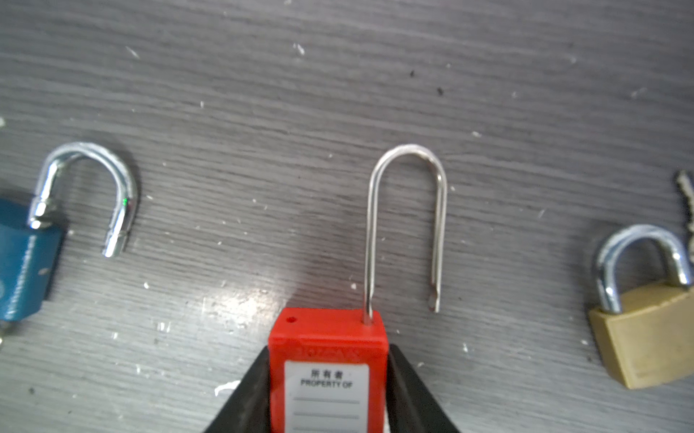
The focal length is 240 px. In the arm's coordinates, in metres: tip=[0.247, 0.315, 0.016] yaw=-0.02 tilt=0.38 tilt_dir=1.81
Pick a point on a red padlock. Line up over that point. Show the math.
Red padlock: at (326, 338)
Spot straight below the gripper: (328, 358)
Offset right in the image ≈ 0.001 m
Offset up in the image ≈ 0.017 m
Image right, in the arm's axes = (cos(yaw), sin(yaw)) = (cos(-0.02), sin(-0.02)) = (1.000, -0.020)
Image up, in the arm's axes = (-sin(yaw), cos(yaw)) = (0.020, 1.000)
Move = offset right * image right + offset up * image up = 0.001 * (1.000, -0.020) + 0.017 * (0.020, 1.000) = (0.001, 0.017) m
New position = tip + move = (0.247, 0.315) + (0.001, 0.017) = (0.248, 0.332) m
Distance to move = sqrt(0.001^2 + 0.017^2) = 0.017 m
Already lined up (within 0.02 m)? 0.017 < 0.02, so yes
